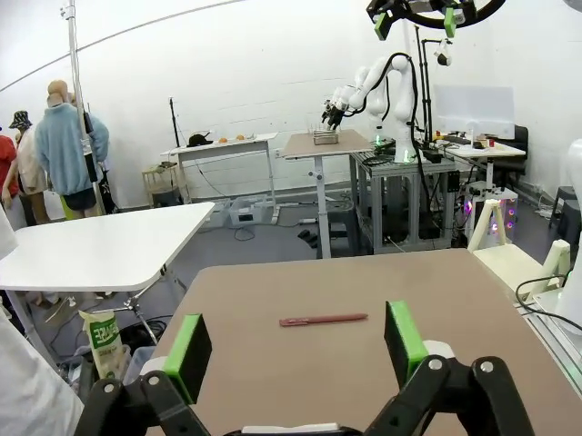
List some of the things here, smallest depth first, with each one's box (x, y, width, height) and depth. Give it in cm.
- red pen: [279, 313, 89, 14], 51.6 cm
- white table: [0, 203, 214, 162], 84.8 cm
- cream wooden chair: [467, 199, 103, 102], 91.1 cm
- green white plastic bag: [79, 311, 47, 69], 136.4 cm
- clear plastic bin: [123, 346, 33, 39], 155.0 cm
- blue fuzzy jacket: [35, 104, 74, 91], 197.8 cm
- white table: [444, 143, 82, 49], 201.4 cm
- white table: [281, 130, 92, 129], 244.1 cm
- black office chair: [494, 125, 34, 64], 272.3 cm
- black cap: [187, 133, 26, 14], 329.5 cm
- white table: [161, 133, 116, 81], 335.3 cm
- clear plastic bin: [230, 195, 37, 32], 354.4 cm
- clear plastic bin: [202, 199, 30, 29], 364.2 cm

